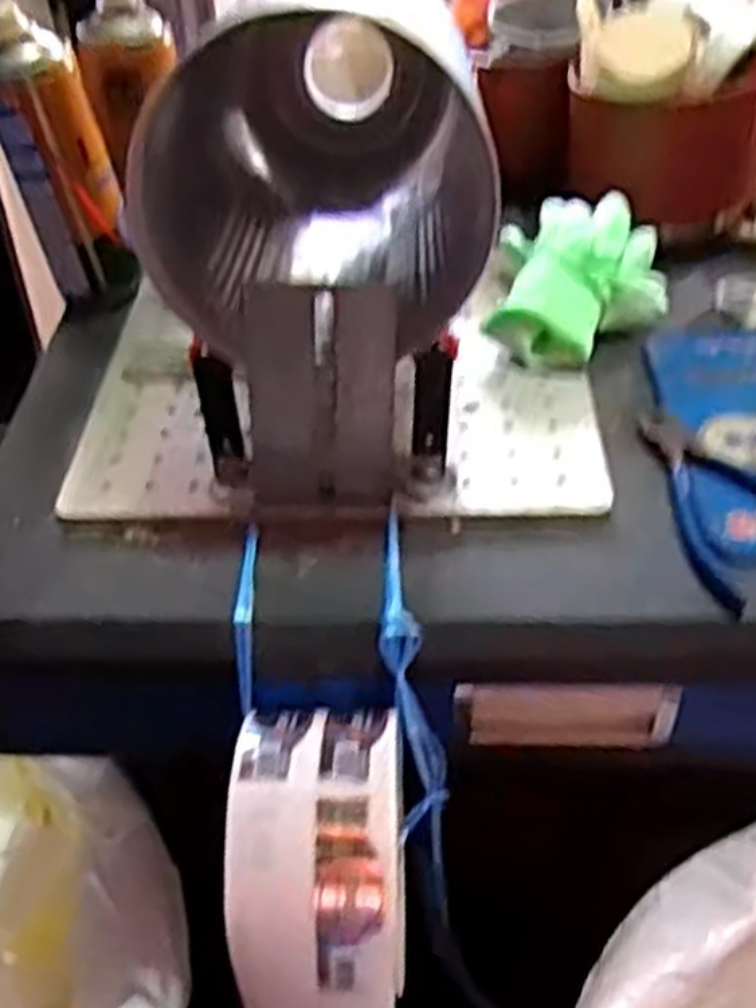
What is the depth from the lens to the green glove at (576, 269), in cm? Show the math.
Opposite edges: (491, 311), (667, 311)
Real size parallel to the image plane ≈ 11.0 cm
Size in pixels = 667 - 491 = 176 px
Focal length ≈ 1030 px
Distance from the camera = focal length * real size / size in pixels = 1030 * 11.0 / 176 = 64.4 cm
